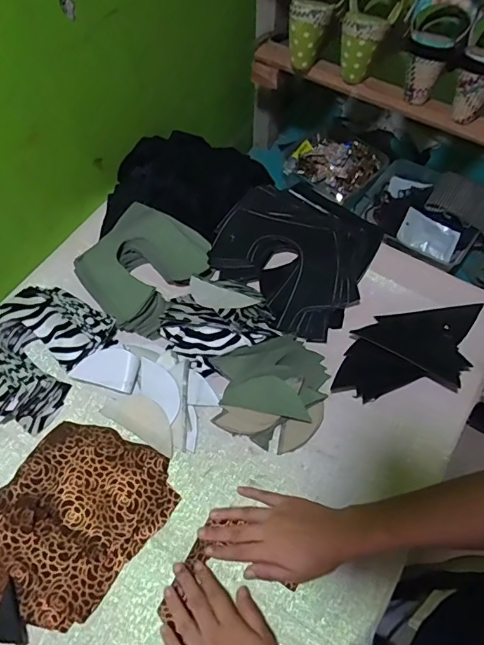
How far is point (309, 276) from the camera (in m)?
0.663
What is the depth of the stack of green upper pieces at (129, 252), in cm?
65.7
